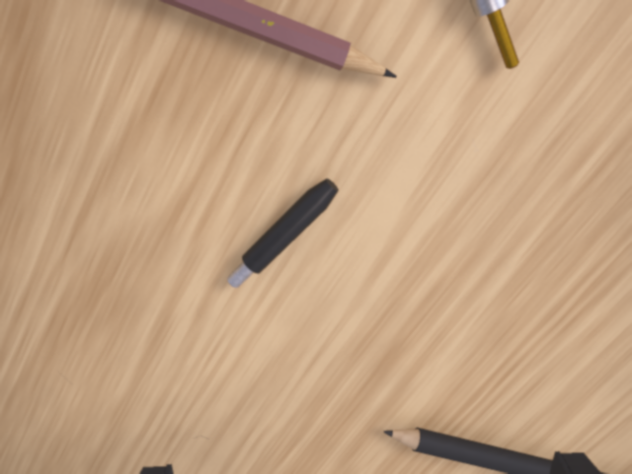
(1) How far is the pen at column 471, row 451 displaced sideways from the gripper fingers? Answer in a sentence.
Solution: The horizontal offset in the image from the tool tip to the pen at column 471, row 451 is 2.2 inches to the right.
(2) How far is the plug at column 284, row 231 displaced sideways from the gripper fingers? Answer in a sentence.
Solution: The horizontal offset in the image from the tool tip to the plug at column 284, row 231 is 0.8 inches to the left.
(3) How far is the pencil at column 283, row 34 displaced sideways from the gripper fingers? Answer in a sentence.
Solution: The horizontal offset in the image from the tool tip to the pencil at column 283, row 34 is 0.7 inches to the left.
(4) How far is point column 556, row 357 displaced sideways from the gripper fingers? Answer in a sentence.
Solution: The horizontal offset in the image from the tool tip to point column 556, row 357 is 3.3 inches to the right.
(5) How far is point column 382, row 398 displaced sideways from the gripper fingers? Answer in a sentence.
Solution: The horizontal offset in the image from the tool tip to point column 382, row 398 is 0.7 inches to the right.
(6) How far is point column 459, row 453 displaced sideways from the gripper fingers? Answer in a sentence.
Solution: The horizontal offset in the image from the tool tip to point column 459, row 453 is 2.0 inches to the right.
